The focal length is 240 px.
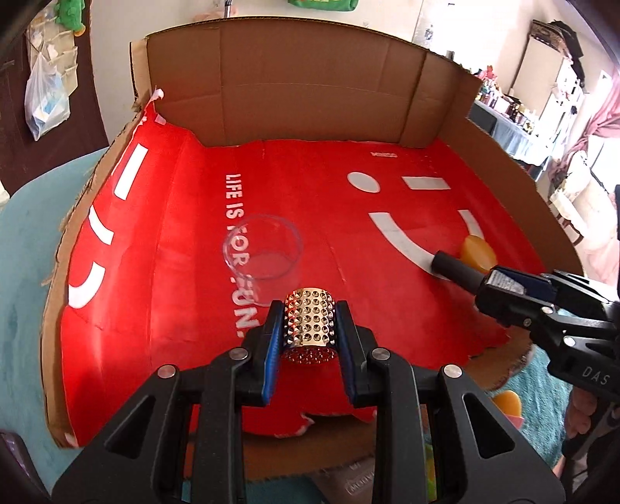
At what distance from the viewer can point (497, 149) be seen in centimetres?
18.9

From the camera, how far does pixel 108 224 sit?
10.5 cm

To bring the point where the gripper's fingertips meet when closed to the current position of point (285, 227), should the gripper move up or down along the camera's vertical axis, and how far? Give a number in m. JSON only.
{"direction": "up", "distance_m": 0.049}

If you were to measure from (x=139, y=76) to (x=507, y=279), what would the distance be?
1.030 feet

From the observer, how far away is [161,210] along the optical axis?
140mm

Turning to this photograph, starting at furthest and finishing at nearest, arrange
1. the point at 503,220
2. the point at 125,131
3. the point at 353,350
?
the point at 503,220, the point at 125,131, the point at 353,350

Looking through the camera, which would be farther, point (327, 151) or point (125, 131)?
point (327, 151)

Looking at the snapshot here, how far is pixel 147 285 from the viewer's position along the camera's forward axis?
109mm

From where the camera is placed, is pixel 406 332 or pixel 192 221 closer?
pixel 406 332

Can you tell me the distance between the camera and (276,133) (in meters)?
0.235

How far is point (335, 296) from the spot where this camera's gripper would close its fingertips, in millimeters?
20

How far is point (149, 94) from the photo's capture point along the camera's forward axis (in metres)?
0.148

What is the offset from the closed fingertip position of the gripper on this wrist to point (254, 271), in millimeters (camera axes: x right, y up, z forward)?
(-32, 20, 13)

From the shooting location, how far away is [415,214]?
202 millimetres

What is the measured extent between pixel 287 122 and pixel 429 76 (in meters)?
0.179

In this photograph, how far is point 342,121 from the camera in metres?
0.240

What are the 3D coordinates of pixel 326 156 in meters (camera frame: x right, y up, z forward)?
(0.019, 0.094, 0.234)

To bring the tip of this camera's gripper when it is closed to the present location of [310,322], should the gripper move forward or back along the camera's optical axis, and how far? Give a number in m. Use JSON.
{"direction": "back", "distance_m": 0.030}

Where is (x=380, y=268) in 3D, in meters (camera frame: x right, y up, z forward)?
(0.049, -0.014, 0.158)

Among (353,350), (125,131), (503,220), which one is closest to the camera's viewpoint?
(353,350)

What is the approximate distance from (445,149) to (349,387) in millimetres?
319

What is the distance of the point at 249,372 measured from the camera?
74 mm

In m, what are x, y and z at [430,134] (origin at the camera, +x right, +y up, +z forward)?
(0.168, 0.155, 0.271)

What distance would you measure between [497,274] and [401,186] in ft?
0.447

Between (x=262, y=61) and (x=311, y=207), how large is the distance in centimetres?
14.6

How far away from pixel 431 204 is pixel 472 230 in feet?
0.175

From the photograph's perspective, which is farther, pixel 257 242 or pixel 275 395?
pixel 257 242
